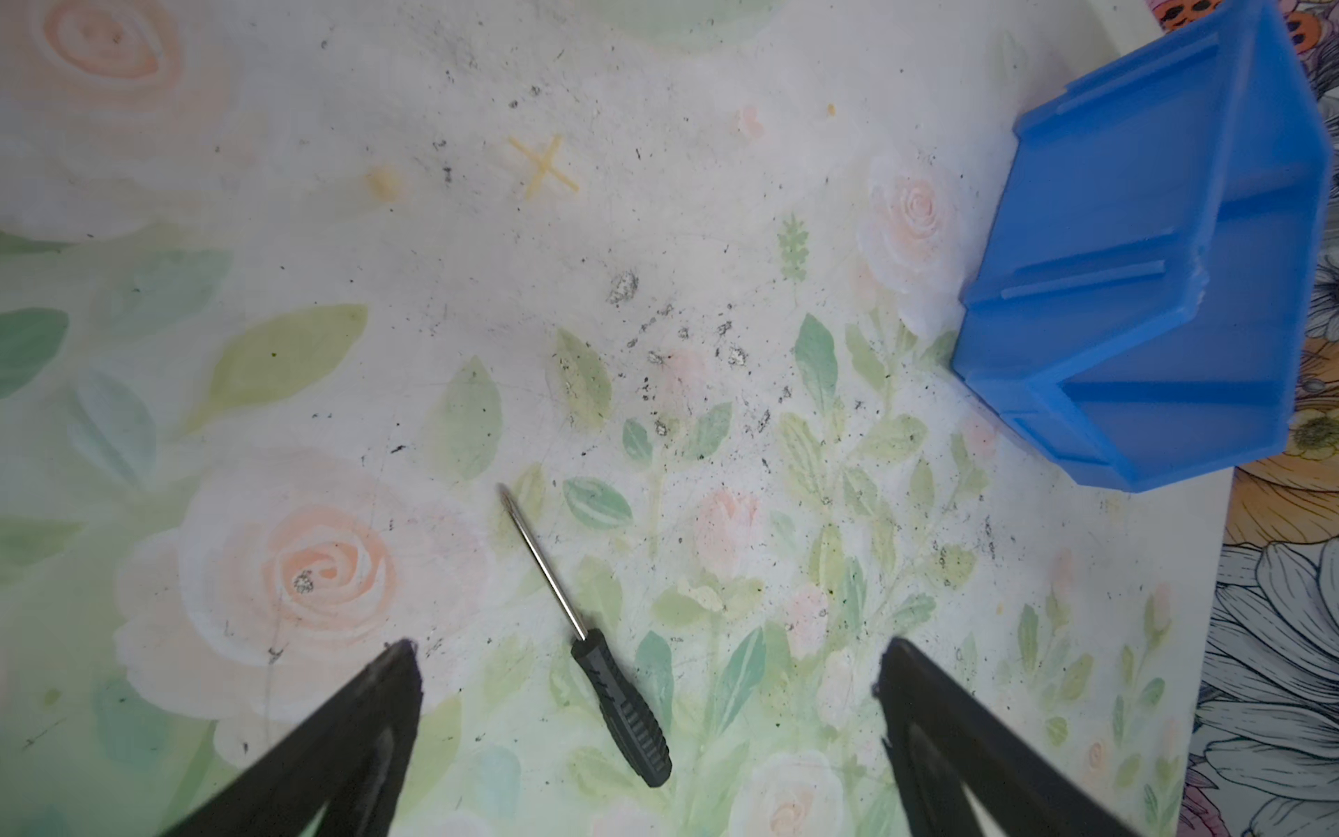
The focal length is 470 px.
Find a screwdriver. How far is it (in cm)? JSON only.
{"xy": [630, 719], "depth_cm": 20.8}
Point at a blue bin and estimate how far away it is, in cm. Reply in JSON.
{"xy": [1137, 298], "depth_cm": 23.2}
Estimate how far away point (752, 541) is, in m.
0.25
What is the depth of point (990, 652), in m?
0.34
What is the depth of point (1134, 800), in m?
0.44
